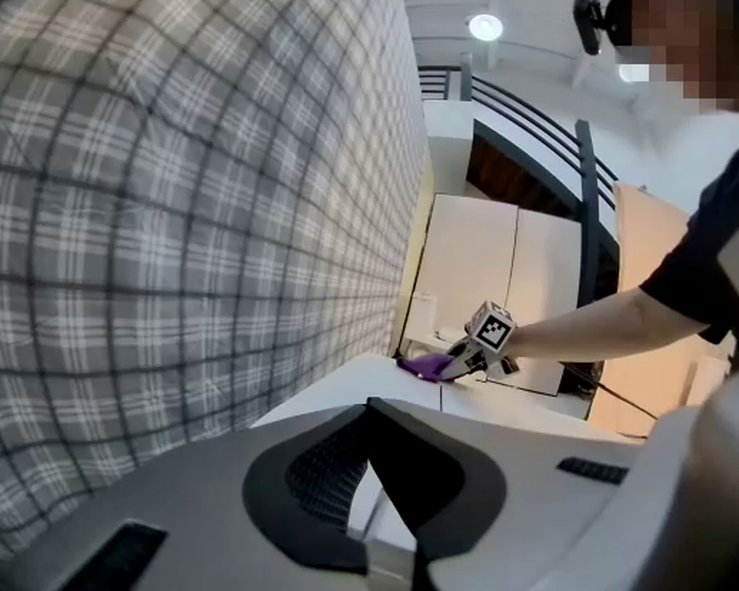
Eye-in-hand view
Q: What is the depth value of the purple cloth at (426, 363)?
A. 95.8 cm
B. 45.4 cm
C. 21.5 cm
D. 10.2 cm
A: B.
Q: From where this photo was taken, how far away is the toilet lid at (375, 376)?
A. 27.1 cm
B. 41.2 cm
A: B.
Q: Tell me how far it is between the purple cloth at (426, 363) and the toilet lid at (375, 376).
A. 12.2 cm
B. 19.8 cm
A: A.
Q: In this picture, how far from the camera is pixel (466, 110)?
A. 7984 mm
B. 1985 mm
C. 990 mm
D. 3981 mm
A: B.
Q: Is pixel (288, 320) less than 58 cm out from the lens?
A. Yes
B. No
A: A.
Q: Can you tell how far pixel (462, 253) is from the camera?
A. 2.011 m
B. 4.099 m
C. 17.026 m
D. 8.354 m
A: A.
